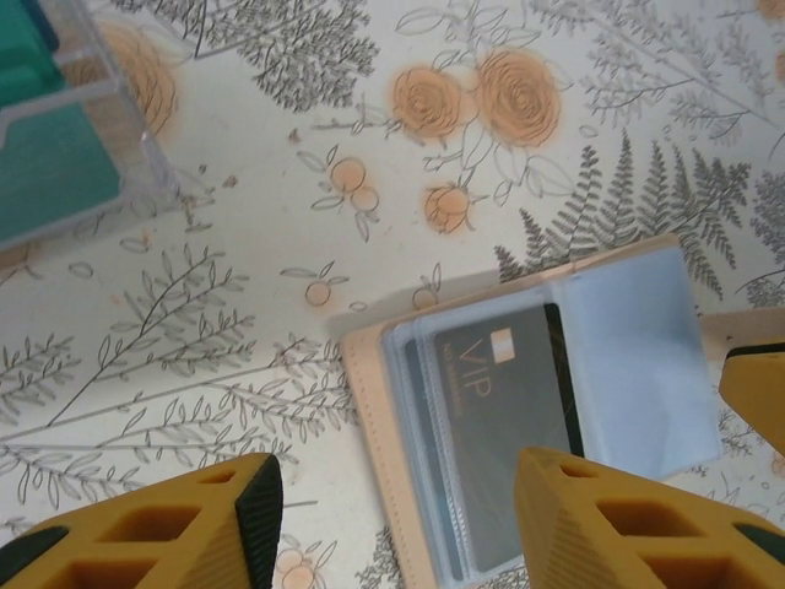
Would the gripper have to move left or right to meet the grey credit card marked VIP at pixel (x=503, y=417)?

Right

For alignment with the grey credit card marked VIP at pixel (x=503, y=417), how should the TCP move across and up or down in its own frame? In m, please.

0.039 meters right, 0.041 meters down

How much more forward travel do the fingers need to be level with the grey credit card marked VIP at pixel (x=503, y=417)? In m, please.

Roughly 0.067 meters

